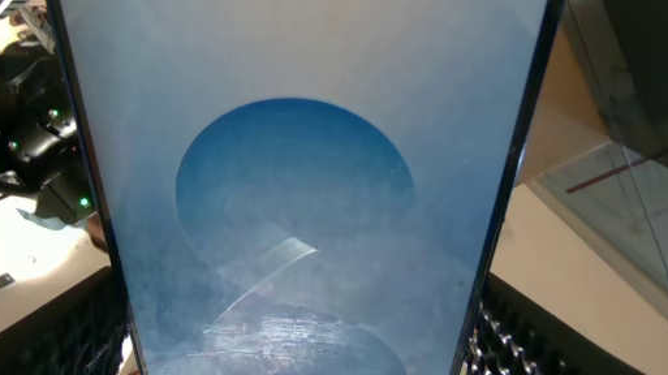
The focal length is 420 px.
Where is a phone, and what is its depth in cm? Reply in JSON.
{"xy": [304, 47], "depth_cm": 6.8}
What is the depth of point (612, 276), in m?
2.121
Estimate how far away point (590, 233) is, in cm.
235.3
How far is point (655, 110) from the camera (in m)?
0.853
